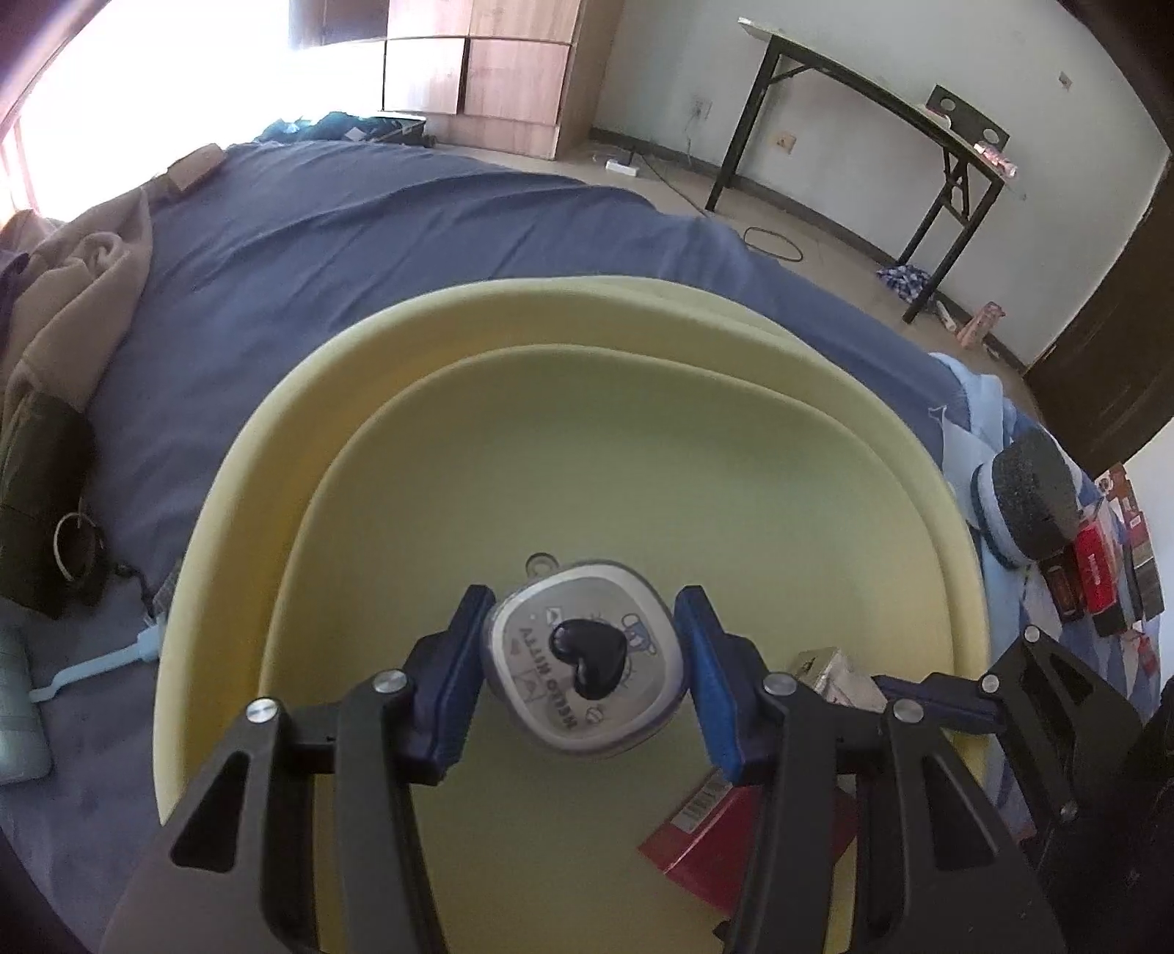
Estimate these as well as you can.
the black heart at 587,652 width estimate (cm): 1.1
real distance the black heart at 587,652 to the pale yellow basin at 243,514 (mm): 77
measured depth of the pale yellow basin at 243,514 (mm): 76
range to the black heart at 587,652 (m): 0.077
